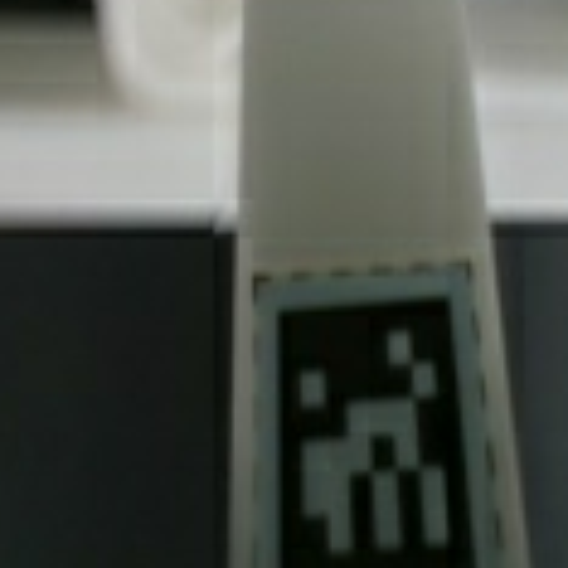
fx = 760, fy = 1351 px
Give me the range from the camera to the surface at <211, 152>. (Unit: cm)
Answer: ~22.5 cm
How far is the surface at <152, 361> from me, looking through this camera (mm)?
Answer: ~290 mm
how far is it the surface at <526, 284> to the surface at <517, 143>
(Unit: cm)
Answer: ~6.3 cm
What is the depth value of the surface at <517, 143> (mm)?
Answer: ~223 mm
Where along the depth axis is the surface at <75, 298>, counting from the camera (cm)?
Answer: ~27.8 cm
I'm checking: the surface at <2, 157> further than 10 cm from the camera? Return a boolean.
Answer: True
